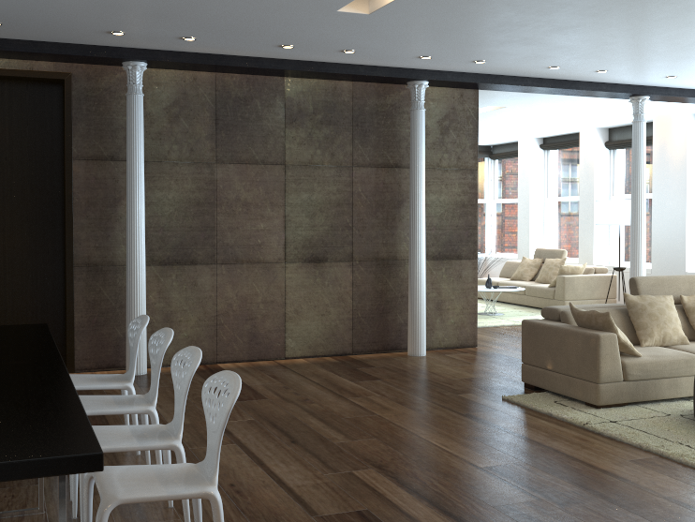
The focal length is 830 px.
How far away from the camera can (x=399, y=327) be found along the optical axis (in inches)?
357

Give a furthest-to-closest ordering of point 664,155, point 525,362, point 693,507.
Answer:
point 664,155 → point 525,362 → point 693,507

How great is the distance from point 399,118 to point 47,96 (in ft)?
11.8

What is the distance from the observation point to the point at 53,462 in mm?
2503

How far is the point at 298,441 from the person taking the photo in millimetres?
5435

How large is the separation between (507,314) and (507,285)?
1.58 m

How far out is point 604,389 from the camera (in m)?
6.34

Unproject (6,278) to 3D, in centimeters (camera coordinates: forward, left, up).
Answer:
(771, 320, -17)

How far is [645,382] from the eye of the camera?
21.3ft

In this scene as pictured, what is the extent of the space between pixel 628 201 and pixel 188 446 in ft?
28.2

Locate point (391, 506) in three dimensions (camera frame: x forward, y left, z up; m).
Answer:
(4.23, -0.22, -1.24)

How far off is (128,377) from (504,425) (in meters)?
2.61

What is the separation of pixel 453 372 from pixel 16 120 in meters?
4.75

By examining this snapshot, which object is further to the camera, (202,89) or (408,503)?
(202,89)

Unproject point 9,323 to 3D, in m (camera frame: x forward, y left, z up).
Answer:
(7.74, 3.18, -0.59)

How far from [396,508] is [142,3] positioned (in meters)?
3.90

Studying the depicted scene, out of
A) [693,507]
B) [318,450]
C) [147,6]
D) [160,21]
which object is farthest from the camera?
[160,21]

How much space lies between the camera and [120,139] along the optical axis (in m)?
7.83

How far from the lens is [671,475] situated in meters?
4.79

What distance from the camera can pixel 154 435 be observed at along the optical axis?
3910 millimetres

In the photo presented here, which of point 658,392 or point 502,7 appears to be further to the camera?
point 658,392

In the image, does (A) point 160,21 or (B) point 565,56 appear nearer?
(A) point 160,21

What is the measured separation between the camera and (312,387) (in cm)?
718
